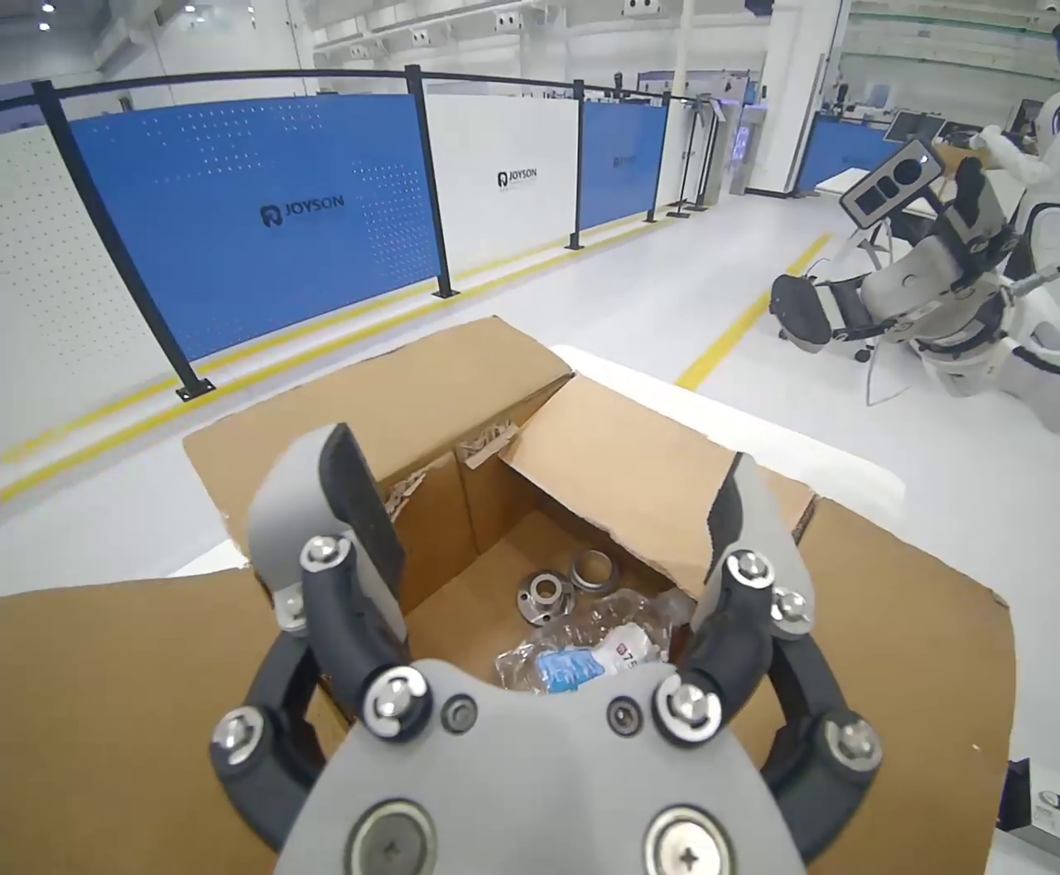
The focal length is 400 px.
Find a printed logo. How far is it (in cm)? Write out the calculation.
Position in the image: (270, 214)
Opposite edges: (261, 216), (344, 205)
Span in pixels = √((344 - 261)² + (216 - 205)²) = 84 px
True span ≈ 38.6 cm
Distance from the camera = focal length · true span / span in pixels = 400 · 38.6 / 84 = 183.8 cm
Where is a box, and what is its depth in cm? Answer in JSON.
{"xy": [502, 460], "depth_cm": 35.5}
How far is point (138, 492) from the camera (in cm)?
129.2
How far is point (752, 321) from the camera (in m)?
2.447
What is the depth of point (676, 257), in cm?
334.3
